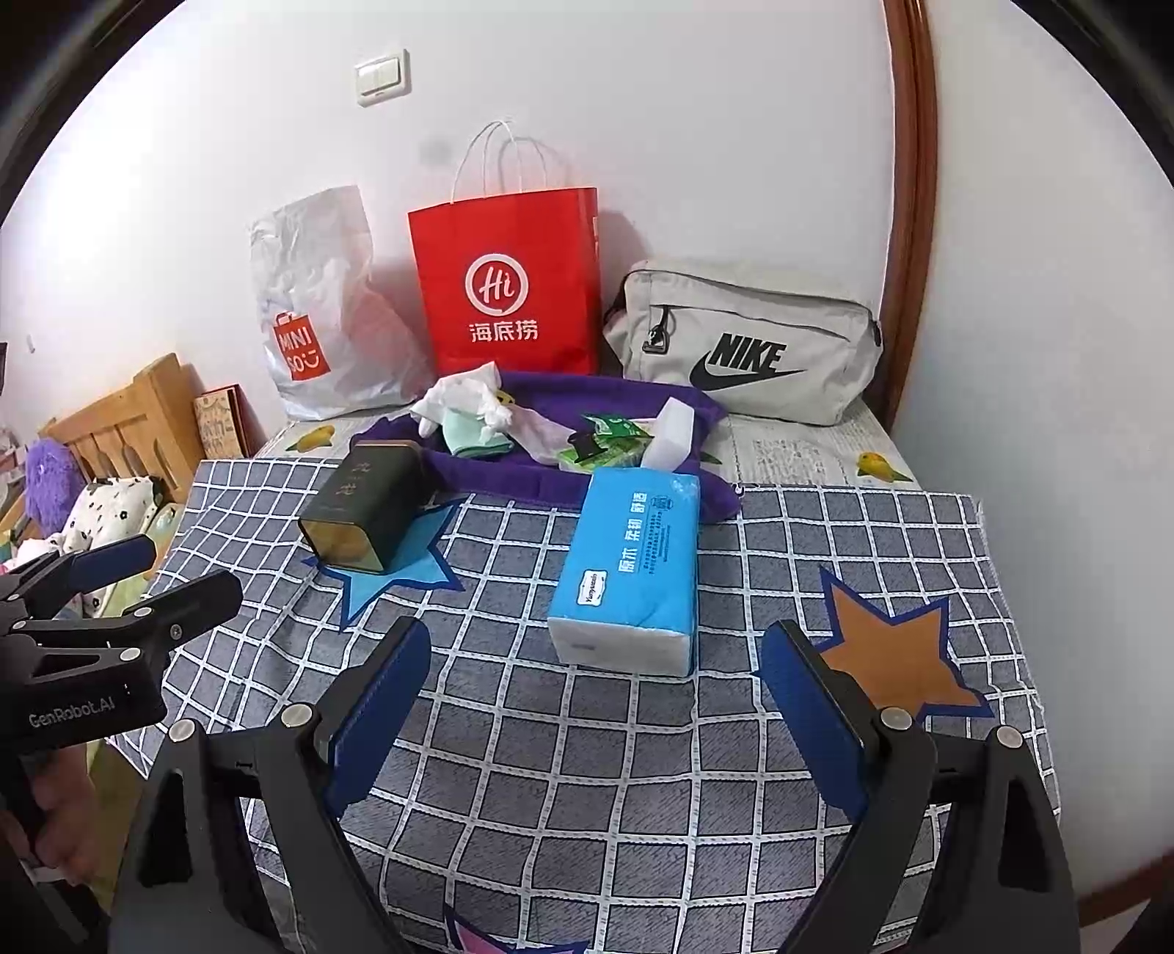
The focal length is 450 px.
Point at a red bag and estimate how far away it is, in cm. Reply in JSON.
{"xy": [507, 269], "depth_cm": 50.6}
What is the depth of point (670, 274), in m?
0.514
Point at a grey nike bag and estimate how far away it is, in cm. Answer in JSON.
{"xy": [772, 343], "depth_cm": 49.8}
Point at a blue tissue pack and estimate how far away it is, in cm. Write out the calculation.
Position in the image: (625, 594)
Endpoints: (563, 567), (695, 573)
Span in pixels = √((695 − 563)² + (573 − 567)²) = 132 px
Physical span ≈ 8.6 cm
Depth = focal length × physical span / span in pixels = 450 × 8.6 / 132 = 29.3 cm
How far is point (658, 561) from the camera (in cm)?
29.0
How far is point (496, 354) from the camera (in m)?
0.586
